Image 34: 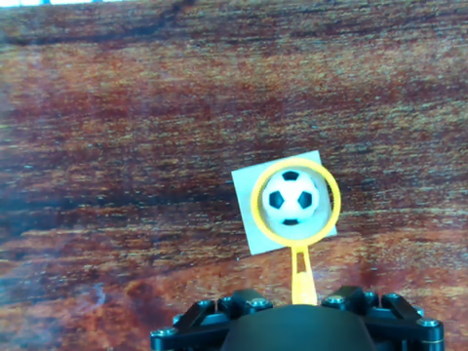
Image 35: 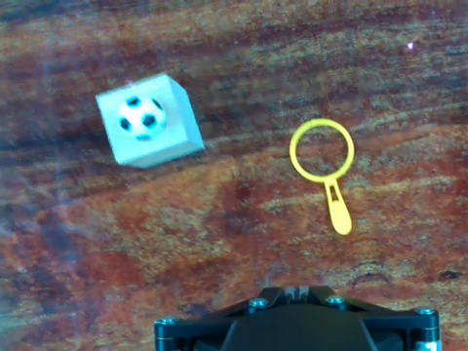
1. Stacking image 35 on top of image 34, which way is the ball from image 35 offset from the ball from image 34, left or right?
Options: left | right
left
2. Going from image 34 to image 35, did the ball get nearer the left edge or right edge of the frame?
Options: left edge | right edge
left edge
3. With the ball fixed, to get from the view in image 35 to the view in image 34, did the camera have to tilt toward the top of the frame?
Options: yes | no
yes
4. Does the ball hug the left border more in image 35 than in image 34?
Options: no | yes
yes
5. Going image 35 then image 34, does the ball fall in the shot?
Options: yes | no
yes
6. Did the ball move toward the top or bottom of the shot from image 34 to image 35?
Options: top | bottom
top
